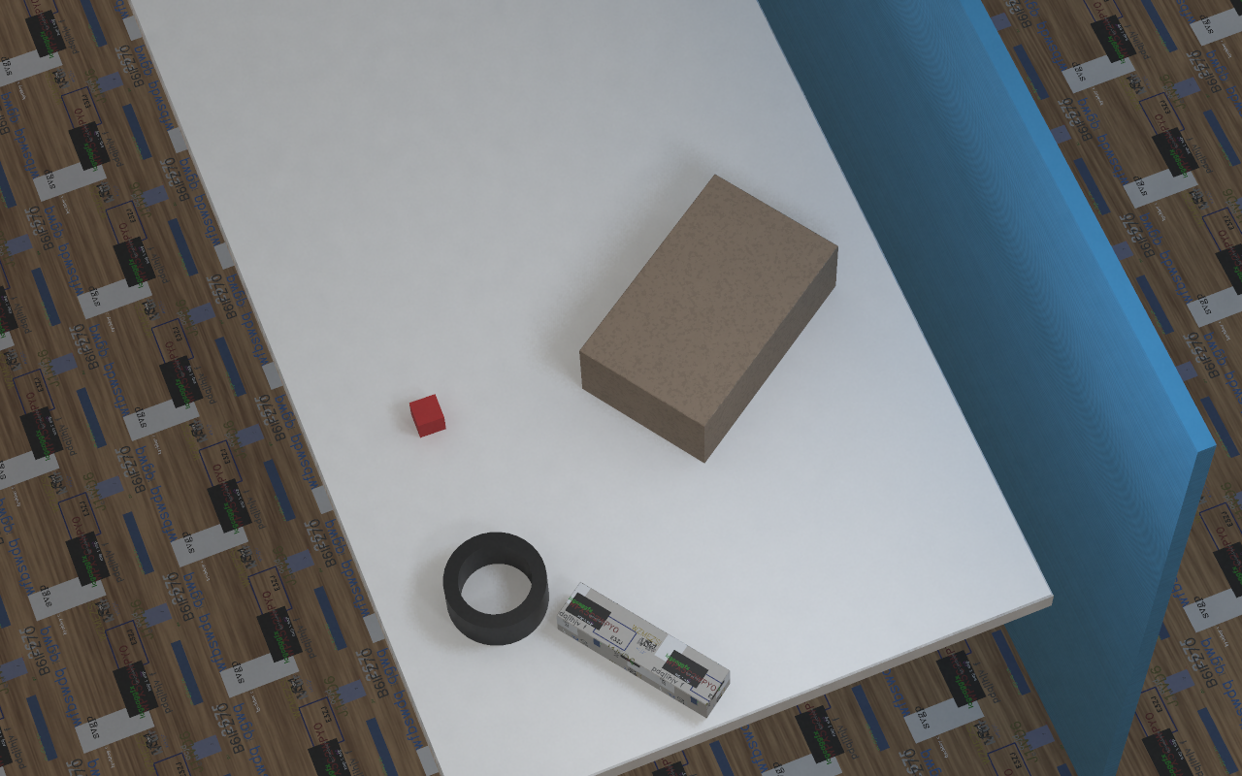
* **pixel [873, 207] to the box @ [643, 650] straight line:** 93 cm
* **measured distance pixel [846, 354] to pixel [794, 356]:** 6 cm
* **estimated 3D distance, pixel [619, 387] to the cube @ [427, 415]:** 21 cm
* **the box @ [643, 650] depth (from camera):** 356 cm
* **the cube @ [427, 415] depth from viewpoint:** 369 cm
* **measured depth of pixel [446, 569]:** 359 cm
